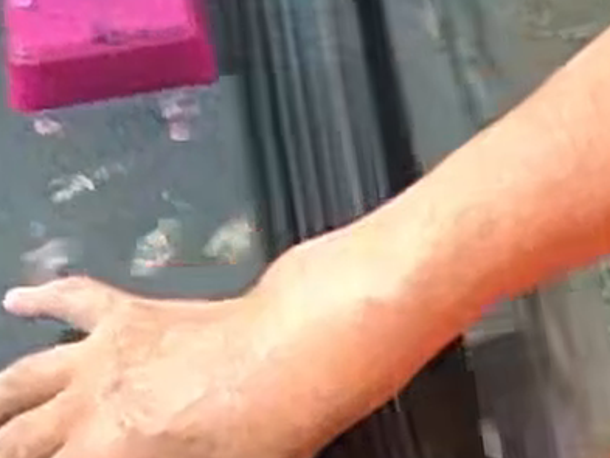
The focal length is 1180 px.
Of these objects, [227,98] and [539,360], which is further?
[227,98]

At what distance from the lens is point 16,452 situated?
0.45 metres

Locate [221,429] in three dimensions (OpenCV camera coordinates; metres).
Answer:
(-0.029, 0.068, 0.415)

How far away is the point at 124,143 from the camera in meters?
0.57

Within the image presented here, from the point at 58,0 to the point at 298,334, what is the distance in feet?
0.85

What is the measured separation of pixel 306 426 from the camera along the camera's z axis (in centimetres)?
41.5

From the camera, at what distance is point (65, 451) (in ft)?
1.42

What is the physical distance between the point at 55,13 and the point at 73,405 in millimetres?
226

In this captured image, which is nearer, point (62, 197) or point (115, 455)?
point (115, 455)

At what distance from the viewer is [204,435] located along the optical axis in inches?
16.36

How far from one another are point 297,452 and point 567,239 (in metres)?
0.12

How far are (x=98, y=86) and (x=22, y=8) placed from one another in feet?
0.18

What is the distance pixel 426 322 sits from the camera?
0.41 m

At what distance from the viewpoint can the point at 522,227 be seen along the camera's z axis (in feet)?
1.33

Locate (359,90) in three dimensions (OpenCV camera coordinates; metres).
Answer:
(0.028, -0.072, 0.611)

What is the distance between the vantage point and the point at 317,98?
60.6 centimetres

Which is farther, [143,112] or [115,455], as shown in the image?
[143,112]

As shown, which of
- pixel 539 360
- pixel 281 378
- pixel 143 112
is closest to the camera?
pixel 281 378

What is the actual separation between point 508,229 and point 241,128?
220 millimetres

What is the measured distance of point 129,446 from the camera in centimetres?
41.9

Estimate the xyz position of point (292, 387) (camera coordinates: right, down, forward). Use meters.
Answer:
(-0.004, 0.054, 0.412)

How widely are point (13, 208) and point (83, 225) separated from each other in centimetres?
3.4

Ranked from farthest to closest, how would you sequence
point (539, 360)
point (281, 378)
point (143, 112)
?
point (143, 112) → point (539, 360) → point (281, 378)
